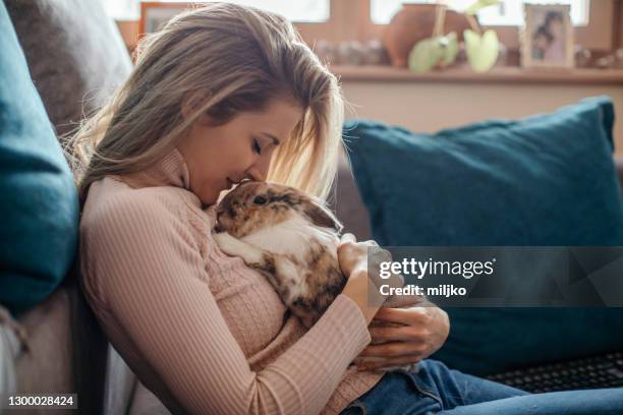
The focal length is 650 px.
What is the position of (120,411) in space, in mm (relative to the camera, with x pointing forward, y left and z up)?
(1033, 301, -322)

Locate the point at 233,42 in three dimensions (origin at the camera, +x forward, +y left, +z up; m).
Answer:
(0.95, 0.11, 0.24)

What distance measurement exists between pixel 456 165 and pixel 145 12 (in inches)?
46.8

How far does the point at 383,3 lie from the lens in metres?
2.42

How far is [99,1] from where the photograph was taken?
133 centimetres

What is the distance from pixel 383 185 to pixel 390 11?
3.98 ft

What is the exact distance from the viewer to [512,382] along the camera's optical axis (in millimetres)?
1357

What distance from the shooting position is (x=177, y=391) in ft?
2.46

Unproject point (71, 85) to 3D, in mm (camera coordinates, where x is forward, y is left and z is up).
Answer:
(1067, 391, 198)

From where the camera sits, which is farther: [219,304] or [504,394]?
[504,394]

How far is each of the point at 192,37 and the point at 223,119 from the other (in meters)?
0.13

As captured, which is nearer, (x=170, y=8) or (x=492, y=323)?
(x=492, y=323)

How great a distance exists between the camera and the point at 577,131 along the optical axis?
158 cm

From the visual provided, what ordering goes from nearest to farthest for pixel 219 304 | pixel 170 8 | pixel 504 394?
pixel 219 304, pixel 504 394, pixel 170 8

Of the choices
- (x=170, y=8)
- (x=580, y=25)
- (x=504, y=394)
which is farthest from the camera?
(x=580, y=25)

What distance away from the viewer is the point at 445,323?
41.0 inches

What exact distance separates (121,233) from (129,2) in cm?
179

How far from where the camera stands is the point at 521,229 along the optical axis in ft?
4.68

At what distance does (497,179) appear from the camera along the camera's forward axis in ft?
4.79

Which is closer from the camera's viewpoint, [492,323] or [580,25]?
[492,323]

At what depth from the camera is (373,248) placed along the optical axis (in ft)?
3.31

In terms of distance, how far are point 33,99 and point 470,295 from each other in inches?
33.8

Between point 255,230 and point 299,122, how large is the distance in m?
0.27
